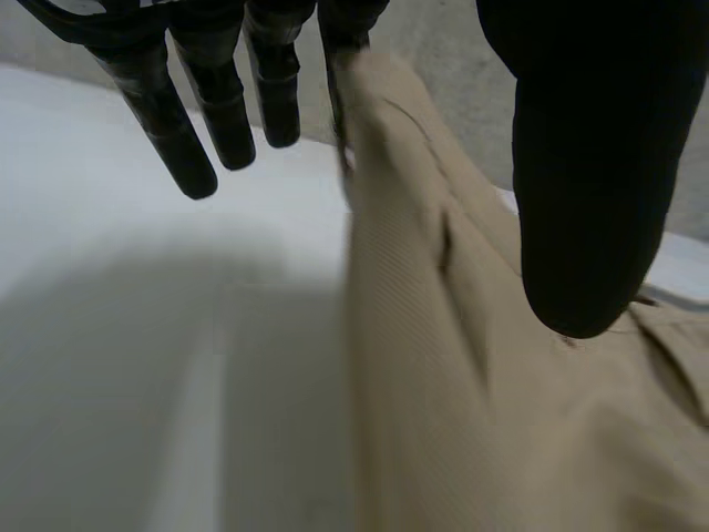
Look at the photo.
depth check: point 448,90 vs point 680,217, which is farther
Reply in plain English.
Point 680,217 is further.

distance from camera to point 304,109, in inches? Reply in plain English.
Maybe 22.2 inches.

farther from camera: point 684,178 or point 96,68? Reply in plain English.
point 684,178

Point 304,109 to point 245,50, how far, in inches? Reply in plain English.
Roughly 3.8 inches.

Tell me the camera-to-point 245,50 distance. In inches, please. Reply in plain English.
It's about 20.4 inches away.

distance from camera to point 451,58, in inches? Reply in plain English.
Close to 22.4 inches.

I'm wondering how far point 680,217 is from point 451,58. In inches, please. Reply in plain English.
20.9 inches

